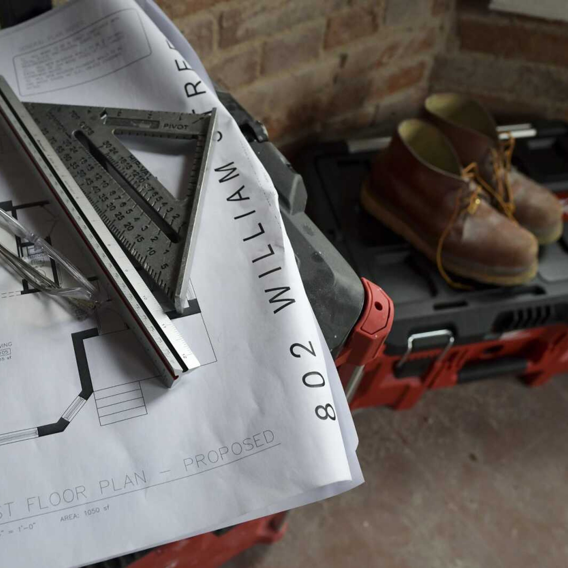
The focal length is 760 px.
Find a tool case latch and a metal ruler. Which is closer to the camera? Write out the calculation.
Tool case latch: pixel (428, 337), depth ≈ 92.2 cm
Metal ruler: pixel (118, 202), depth ≈ 62.6 cm
Comparison: 62.6 < 92.2
Answer: metal ruler
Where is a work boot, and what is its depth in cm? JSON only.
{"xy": [444, 210], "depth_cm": 93.3}
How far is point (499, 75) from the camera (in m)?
1.15
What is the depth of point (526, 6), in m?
1.05
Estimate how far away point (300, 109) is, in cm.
112.3
